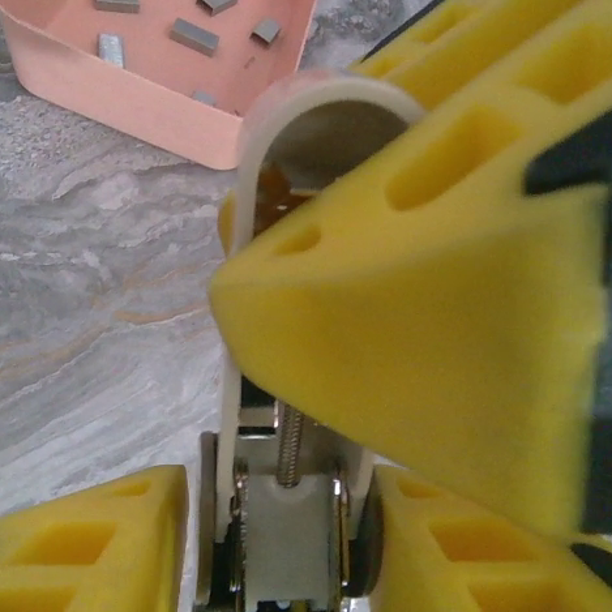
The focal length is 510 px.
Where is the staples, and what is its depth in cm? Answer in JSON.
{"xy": [193, 37], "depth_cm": 28.4}
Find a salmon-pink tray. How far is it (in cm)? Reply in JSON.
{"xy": [128, 98], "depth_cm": 22.2}
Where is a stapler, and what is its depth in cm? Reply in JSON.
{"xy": [285, 509], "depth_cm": 7.8}
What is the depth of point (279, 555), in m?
0.078
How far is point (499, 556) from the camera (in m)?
0.064
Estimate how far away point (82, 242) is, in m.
0.218
